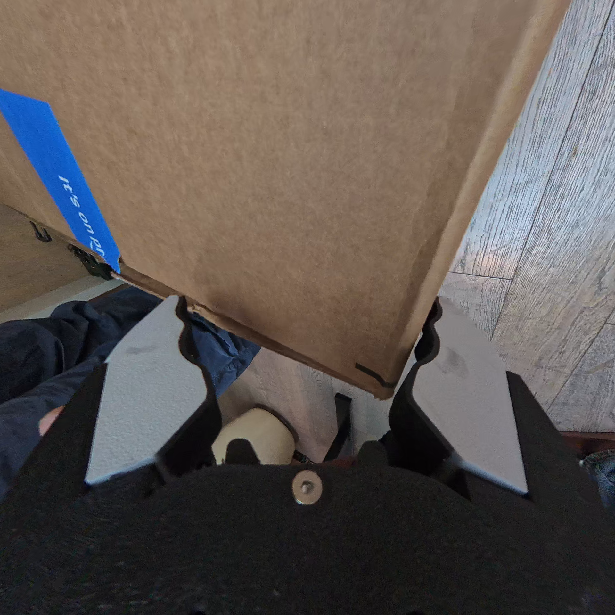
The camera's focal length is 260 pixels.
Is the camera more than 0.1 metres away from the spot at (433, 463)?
No.
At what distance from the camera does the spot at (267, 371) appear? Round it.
143 centimetres.
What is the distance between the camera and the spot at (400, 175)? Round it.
6 centimetres.
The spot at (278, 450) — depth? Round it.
157 centimetres.
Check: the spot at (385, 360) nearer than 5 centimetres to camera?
No.
